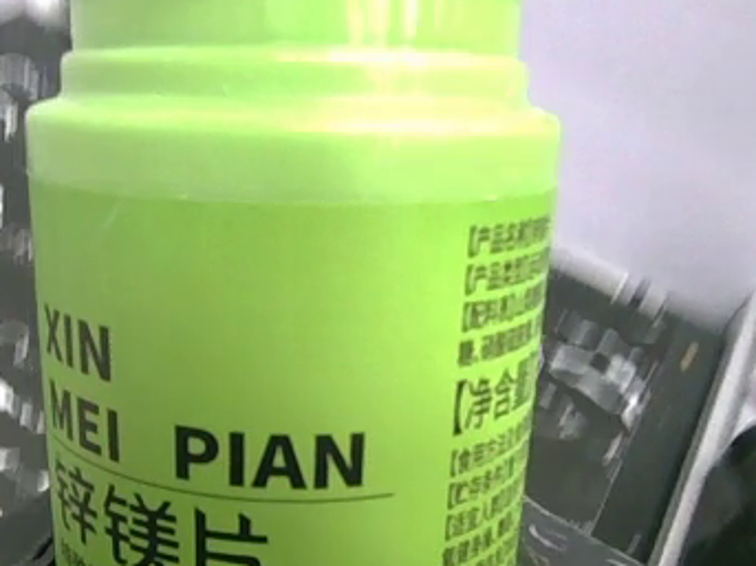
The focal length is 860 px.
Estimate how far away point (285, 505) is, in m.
0.07
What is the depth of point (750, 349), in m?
0.69
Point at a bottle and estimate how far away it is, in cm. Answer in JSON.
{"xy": [294, 366], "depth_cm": 6.6}
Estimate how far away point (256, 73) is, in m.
0.06
